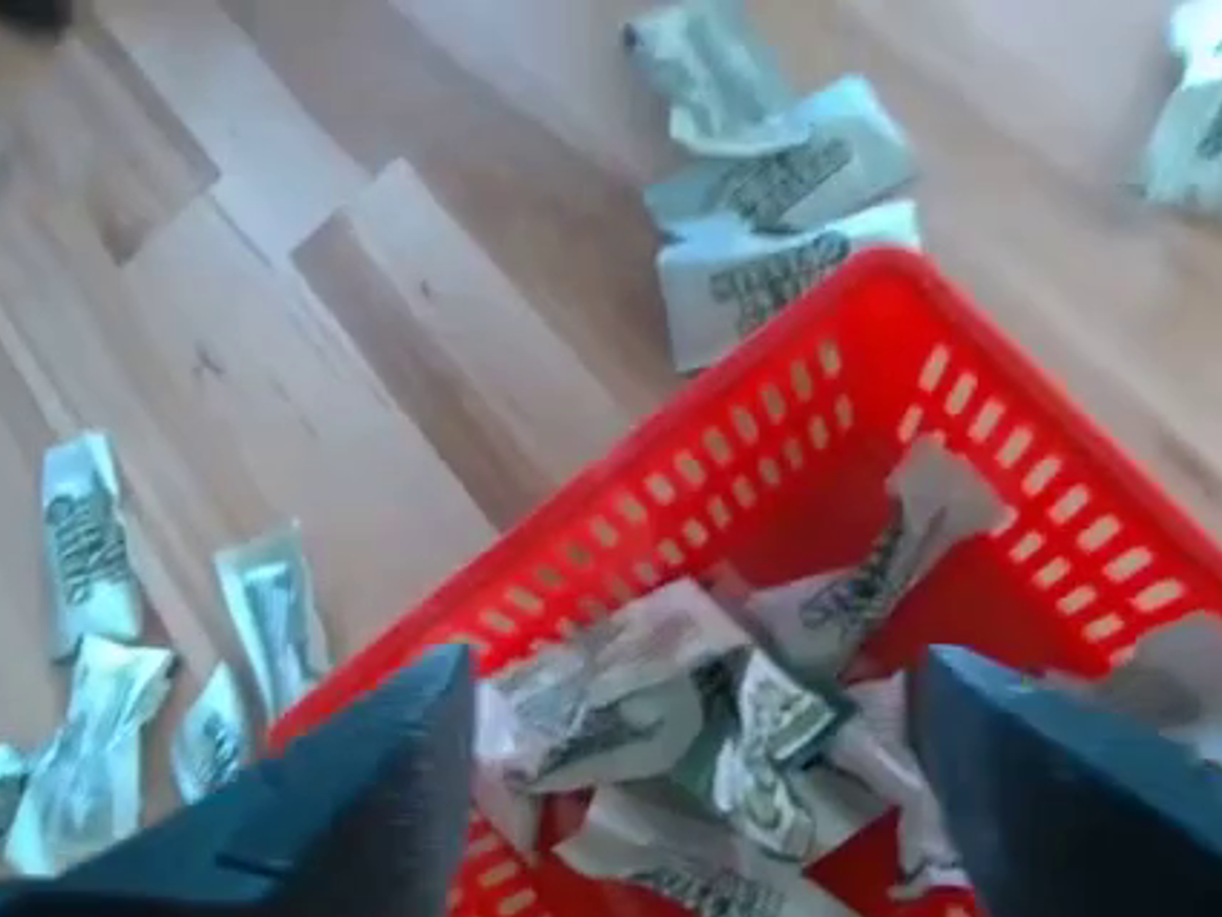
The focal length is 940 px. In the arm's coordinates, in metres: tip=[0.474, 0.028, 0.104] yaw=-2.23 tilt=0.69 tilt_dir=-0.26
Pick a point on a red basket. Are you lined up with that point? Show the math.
Red basket: pixel (737, 484)
Going straight down, the gripper lands at: (806, 721)
Offset right in the image: about -0.012 m
Offset up in the image: about 0.050 m
Image right, in the arm's axes = (cos(yaw), sin(yaw)) = (cos(-2.23), sin(-2.23)) = (-0.612, -0.790)
Image up, in the arm's axes = (-sin(yaw), cos(yaw)) = (0.790, -0.612)
Move = offset right * image right + offset up * image up = -0.012 * (-0.612, -0.790) + 0.050 * (0.790, -0.612) = (0.047, -0.021) m
New position = tip + move = (0.474, 0.028) + (0.047, -0.021) = (0.521, 0.007) m
Distance to move = sqrt(0.047^2 + (-0.021)^2) = 0.051 m
Lined up (within 0.02 m)? 0.051 >= 0.02, so no
